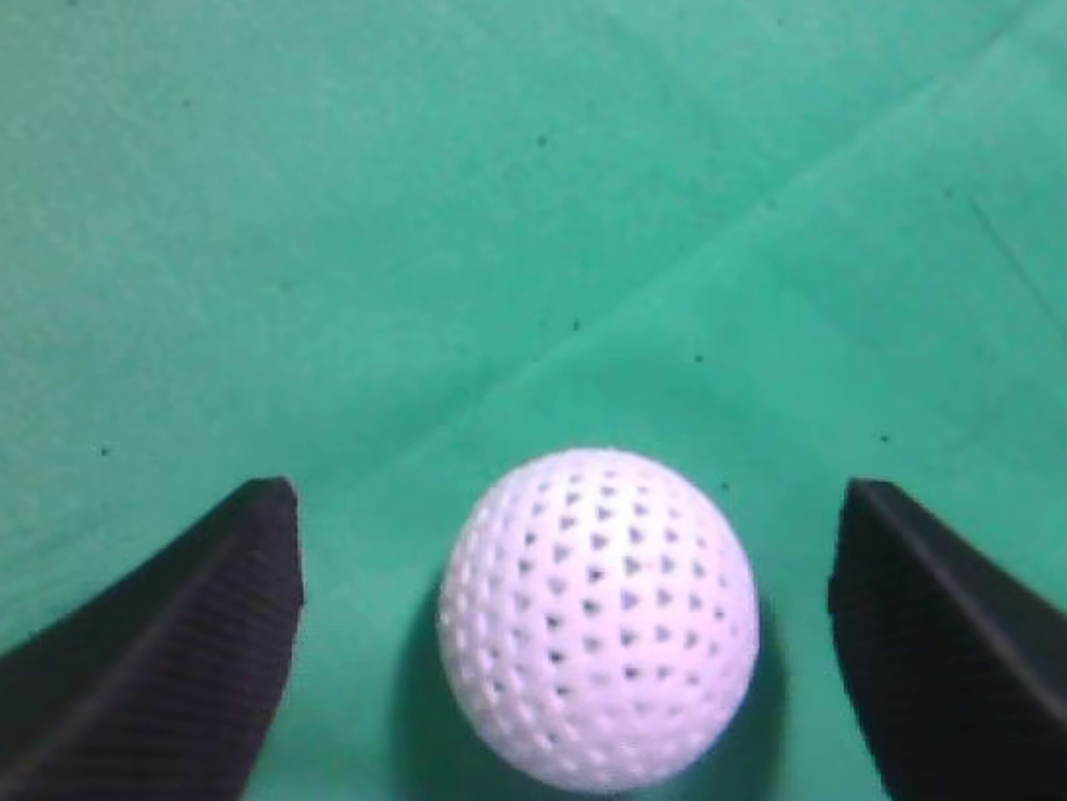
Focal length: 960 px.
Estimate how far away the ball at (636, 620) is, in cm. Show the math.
True span ~ 3.8 cm
Endpoints: (439, 620), (758, 620)
Span in the image = 758 - 439 = 319 px
Depth = focal length * true span / span in the image = 960 * 3.8 / 319 = 11.4 cm
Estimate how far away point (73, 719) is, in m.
0.068
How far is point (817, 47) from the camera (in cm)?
15.1
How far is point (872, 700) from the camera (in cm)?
10.8
